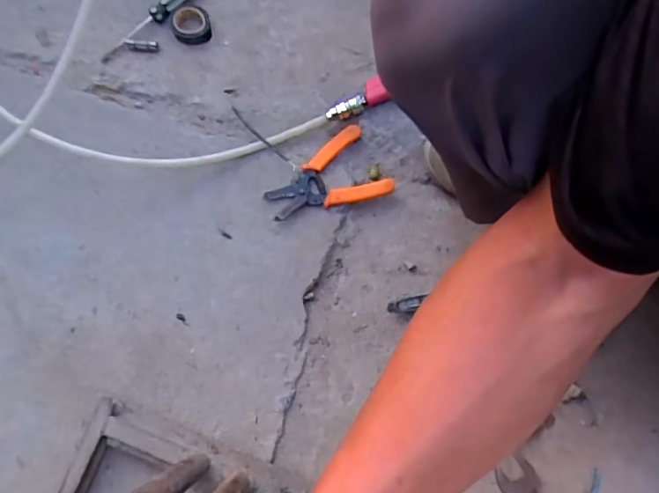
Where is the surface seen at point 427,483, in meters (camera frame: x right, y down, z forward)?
(0.051, 0.124, 0.264)

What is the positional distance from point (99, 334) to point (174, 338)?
0.091m

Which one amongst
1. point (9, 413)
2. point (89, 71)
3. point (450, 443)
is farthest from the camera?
point (89, 71)

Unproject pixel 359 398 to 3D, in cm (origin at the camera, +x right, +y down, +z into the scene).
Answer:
(3.4, 17.8, 59.2)

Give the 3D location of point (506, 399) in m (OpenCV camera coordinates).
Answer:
(0.092, 0.079, 0.263)

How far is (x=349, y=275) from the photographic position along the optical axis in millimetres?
630

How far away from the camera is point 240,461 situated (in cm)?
56.4

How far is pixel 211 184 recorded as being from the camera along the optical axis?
2.131ft

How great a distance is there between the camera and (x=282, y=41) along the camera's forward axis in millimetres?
713

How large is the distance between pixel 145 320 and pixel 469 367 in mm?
459

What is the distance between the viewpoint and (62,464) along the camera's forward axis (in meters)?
0.572

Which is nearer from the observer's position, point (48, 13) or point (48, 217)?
point (48, 217)

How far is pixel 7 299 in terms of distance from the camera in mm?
622

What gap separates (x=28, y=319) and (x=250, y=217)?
0.294 m

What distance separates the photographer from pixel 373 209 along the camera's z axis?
653mm

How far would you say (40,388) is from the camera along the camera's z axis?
59.6 cm

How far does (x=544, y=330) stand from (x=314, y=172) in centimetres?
42.7

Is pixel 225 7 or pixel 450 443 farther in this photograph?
pixel 225 7

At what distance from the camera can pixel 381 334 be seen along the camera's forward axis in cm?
61.0

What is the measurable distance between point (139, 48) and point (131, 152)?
16.0 centimetres

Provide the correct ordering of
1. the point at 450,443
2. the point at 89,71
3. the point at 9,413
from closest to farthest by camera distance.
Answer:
the point at 450,443
the point at 9,413
the point at 89,71

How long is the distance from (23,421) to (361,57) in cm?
62.3

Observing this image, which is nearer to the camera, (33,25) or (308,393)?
(308,393)
